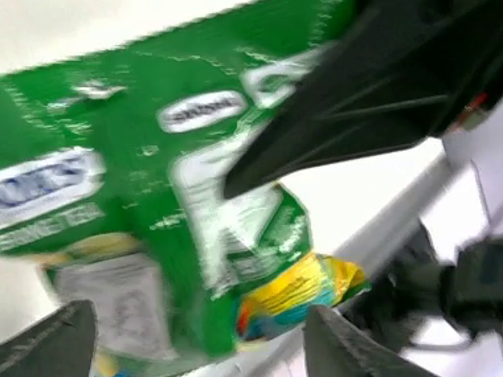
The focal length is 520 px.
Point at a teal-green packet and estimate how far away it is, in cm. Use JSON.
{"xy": [84, 164], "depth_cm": 14.0}
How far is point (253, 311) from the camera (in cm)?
19.2
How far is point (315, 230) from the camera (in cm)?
49.0
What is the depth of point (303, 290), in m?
0.191
